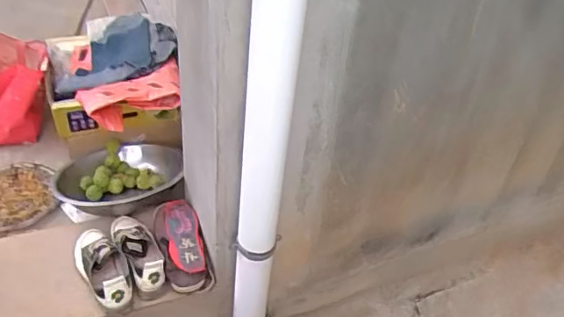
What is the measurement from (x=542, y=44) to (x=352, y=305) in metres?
0.795

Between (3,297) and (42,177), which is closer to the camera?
(3,297)

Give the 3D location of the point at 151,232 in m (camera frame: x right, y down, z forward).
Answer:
(-0.300, 0.169, 1.199)

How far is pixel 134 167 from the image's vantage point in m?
1.418

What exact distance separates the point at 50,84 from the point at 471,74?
104.5 cm

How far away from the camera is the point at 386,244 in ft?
4.460

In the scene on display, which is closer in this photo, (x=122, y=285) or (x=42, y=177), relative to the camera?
(x=122, y=285)

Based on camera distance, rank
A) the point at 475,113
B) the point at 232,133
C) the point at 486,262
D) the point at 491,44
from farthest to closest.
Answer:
the point at 486,262 > the point at 475,113 > the point at 491,44 > the point at 232,133

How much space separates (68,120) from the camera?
133.6cm

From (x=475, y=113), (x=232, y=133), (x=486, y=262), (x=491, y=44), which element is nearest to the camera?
(x=232, y=133)

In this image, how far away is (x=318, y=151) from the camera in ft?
3.256

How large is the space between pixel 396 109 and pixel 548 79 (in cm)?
38.1

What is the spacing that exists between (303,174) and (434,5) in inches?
15.37

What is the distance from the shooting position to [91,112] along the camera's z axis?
4.115ft

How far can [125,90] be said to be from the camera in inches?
49.99

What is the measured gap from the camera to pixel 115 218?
4.099 feet

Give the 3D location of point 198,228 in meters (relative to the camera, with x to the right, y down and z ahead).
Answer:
(-0.194, 0.163, 1.213)

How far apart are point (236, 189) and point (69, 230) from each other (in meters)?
0.475

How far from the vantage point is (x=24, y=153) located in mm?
1464

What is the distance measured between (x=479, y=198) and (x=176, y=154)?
79.7 centimetres

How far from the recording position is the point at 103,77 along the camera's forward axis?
1.386 m

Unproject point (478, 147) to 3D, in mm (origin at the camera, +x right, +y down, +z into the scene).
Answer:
(454, -24, 1202)

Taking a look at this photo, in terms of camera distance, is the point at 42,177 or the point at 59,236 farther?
the point at 42,177
